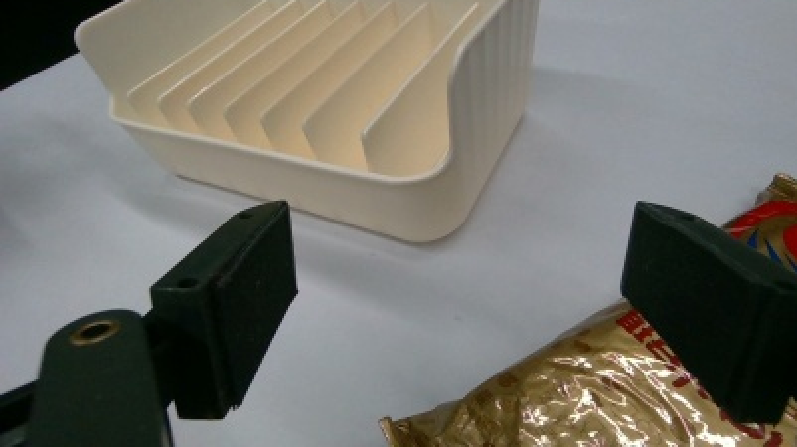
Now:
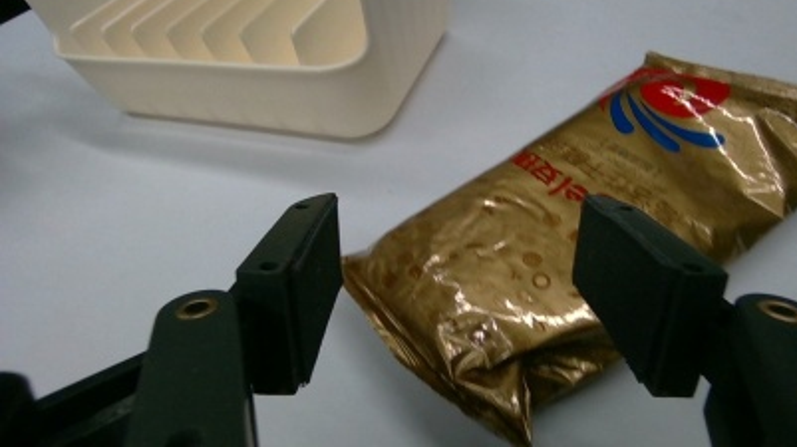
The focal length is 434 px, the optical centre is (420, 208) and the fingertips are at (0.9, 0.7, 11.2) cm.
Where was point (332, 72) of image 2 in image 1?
[405, 184]
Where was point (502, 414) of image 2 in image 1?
out of view
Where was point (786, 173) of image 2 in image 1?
out of view
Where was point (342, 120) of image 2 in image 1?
[408, 226]
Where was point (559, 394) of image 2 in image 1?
out of view
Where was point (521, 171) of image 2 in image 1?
[634, 343]
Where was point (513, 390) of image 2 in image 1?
out of view
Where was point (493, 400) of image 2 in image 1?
out of view
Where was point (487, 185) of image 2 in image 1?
[590, 356]
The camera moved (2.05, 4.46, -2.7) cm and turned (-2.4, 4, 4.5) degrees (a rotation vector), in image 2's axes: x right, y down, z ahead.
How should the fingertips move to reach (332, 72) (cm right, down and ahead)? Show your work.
Same point in image 1: (405, 184)
Lens distortion: small
Corrected for the turn = (405, 184) rotated by (2.4, -4, -4.5) degrees = (372, 168)
Shift in y = 168 - 72 = 96 px
Pixels from centre = 168 - 208 = -40 px
Depth = (focal length × move down - pixels from centre × move ahead) / shift = (434 × 4.46 - (-40) × (-2.7)) / 96 = (1935.64 - 108) / 96 = 1827.64 / 96 = 19.0 cm
Right of the camera = (x - centre x) × depth / focal length = (332 - 420) × 19.0 / 434 = -3.9 cm
Down from the camera = (y - centre y) × depth / focal length = (72 - 208) × 19.0 / 434 = -6.0 cm
Offset = (right, down, depth) - fingertips = (-3.9, -6.0, 19.0) - (0.9, 0.7, 11.2) = (-4.8, -6.7, 7.8) cm
Would closing now pinch that exact spot? no
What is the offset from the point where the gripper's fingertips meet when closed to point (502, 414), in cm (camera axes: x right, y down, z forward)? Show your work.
Same point in image 1: out of view, so can't triangulate
Estimated depth ≈ 11.6 cm
Right of the camera = (x - centre x) × depth / focal length = (502 - 420) × 11.6 / 434 = 2.2 cm
Down from the camera = (y - centre y) × depth / focal length = (414 - 208) × 11.6 / 434 = 5.5 cm
Offset = (right, down, depth) - fingertips = (2.2, 5.5, 11.6) - (0.9, 0.7, 11.2) = (1.3, 4.8, 0.4) cm
Would closing now pinch that exact spot? no
